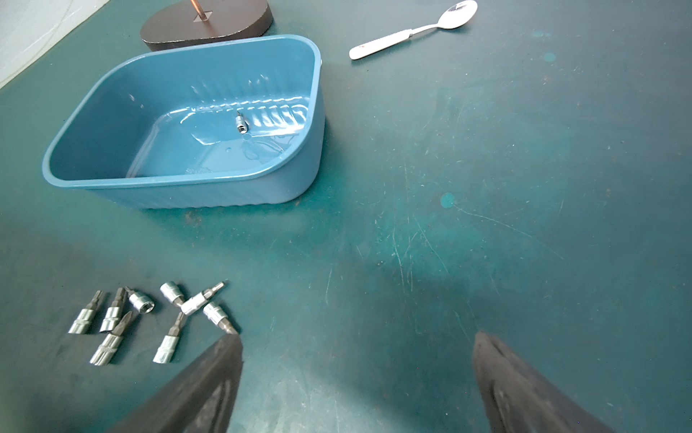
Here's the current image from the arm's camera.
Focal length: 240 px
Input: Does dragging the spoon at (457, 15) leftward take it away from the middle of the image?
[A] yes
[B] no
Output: [B]
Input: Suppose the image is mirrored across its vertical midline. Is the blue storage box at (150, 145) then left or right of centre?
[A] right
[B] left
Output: [A]
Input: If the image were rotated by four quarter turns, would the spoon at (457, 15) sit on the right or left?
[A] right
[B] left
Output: [A]
